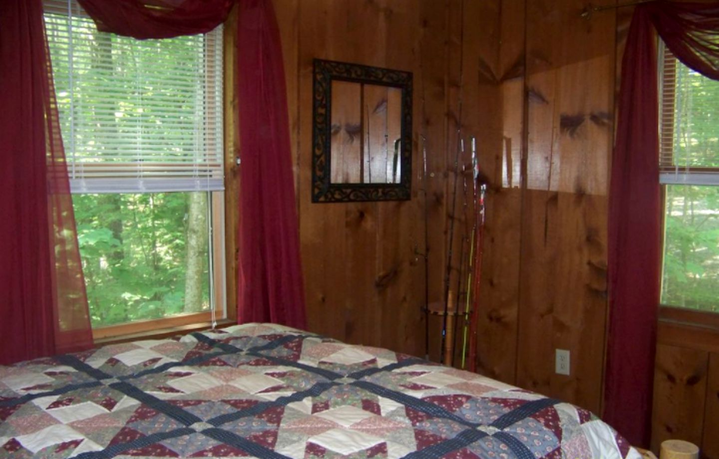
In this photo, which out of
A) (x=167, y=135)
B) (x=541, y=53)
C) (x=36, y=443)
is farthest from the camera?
(x=541, y=53)

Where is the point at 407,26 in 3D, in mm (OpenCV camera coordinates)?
(240, -1025, 3441)

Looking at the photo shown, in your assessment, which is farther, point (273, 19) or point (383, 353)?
point (273, 19)

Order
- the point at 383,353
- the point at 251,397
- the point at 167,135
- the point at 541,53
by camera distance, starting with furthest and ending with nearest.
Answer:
the point at 541,53 > the point at 167,135 > the point at 383,353 > the point at 251,397

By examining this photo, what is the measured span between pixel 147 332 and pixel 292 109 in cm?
112

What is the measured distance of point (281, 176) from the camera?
279cm

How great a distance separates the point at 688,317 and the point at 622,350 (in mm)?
319

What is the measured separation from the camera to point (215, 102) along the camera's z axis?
279 centimetres

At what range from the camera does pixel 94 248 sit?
2570mm

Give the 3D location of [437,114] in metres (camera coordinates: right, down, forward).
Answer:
(0.41, -0.60, 3.60)

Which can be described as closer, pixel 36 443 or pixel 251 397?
pixel 36 443

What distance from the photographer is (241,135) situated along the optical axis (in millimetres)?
2693

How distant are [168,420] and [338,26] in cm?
215

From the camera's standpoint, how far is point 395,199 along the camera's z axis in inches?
135

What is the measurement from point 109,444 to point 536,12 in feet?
9.13

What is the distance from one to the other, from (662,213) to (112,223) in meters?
2.31

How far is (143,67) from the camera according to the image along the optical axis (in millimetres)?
2572

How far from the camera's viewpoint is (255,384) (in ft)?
5.75

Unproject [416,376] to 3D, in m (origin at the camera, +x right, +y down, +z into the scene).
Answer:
(0.15, 0.39, 1.81)

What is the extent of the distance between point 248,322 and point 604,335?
163 centimetres

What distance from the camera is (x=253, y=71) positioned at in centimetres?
270

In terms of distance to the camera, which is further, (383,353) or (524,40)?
(524,40)

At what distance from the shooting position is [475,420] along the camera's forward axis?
152cm
